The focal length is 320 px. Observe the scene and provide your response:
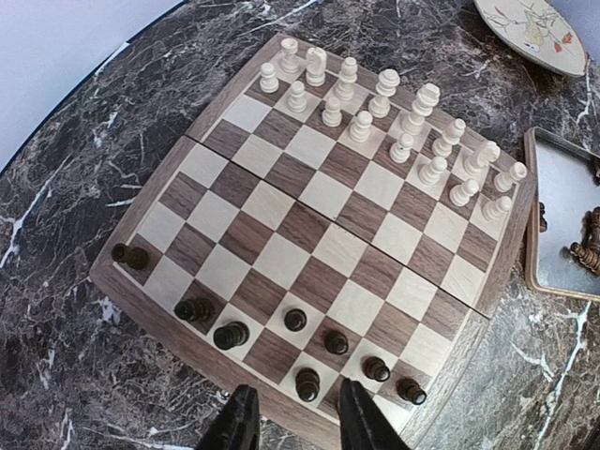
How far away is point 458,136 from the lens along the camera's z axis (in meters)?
0.21

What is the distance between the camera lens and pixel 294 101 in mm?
245

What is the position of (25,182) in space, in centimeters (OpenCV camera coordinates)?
(-30.5, -5.0, 27.8)

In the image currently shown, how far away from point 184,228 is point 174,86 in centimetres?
16.4

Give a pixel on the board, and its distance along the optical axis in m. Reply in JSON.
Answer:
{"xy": [318, 233], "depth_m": 0.228}

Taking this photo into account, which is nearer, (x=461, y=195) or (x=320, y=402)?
(x=320, y=402)

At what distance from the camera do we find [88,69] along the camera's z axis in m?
0.33

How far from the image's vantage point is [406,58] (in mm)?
299

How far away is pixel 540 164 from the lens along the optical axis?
0.26m

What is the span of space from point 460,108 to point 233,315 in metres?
0.29

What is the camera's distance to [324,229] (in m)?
0.23

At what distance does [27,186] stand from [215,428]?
364 millimetres

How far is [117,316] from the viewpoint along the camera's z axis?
241 millimetres

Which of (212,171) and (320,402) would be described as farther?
(212,171)

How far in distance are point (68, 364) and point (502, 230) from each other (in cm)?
39.8

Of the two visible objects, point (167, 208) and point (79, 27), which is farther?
point (79, 27)

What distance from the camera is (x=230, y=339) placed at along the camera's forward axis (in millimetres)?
170

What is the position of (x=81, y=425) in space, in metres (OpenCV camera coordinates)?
(-0.197, 0.185, 0.215)
